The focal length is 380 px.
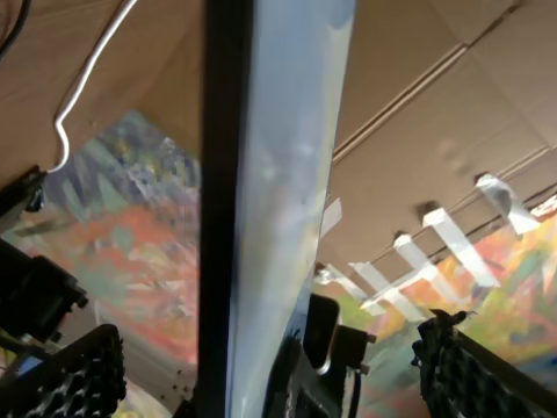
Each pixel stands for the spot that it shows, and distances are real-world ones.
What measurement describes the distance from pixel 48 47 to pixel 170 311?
1.15 m

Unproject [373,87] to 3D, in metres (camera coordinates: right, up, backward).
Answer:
(0.203, 0.261, -0.821)

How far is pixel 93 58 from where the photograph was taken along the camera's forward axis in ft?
1.39

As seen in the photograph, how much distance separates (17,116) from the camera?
36.7 cm

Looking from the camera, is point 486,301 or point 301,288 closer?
point 301,288

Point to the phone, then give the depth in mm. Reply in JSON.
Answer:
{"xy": [289, 174], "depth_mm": 79}

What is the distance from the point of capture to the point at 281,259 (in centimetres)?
9.0

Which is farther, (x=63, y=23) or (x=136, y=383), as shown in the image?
(x=136, y=383)

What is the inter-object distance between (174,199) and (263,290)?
1.02m

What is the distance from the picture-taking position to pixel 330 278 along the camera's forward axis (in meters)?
1.14

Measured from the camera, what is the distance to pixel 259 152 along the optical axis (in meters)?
0.06

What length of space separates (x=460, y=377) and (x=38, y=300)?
1.531 ft

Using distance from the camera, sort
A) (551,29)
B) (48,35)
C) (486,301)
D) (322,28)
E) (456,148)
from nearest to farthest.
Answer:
(322,28) < (48,35) < (551,29) < (456,148) < (486,301)

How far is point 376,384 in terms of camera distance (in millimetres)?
1425

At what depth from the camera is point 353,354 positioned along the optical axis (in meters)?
0.21

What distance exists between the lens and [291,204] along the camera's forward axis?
0.09m

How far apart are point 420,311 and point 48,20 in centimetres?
117.7

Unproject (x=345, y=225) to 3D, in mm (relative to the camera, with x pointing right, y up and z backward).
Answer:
(178, -45, -1029)
